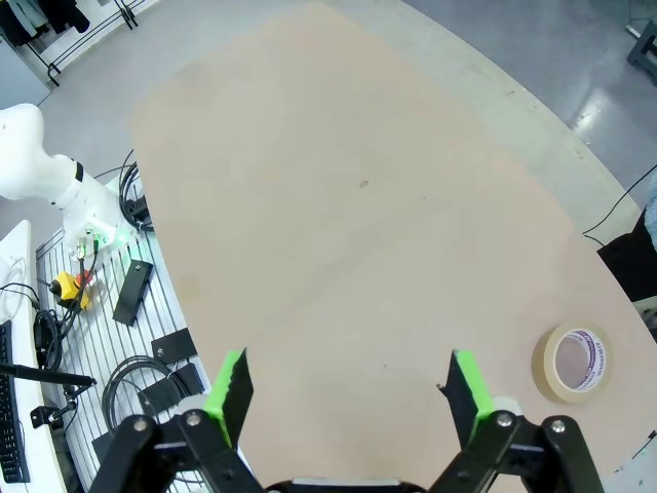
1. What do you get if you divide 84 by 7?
Dividing 84 by 7 gives 12.
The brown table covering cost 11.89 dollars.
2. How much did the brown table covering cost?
The brown table covering cost 11.89 dollars.
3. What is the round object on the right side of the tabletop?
A roll of tape
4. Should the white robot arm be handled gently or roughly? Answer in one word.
Gently
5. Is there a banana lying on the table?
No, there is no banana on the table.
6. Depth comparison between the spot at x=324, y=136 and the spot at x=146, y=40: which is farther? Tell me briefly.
I'd go with the spot at x=146, y=40.
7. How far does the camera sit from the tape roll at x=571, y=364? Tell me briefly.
It's 384 mm away.
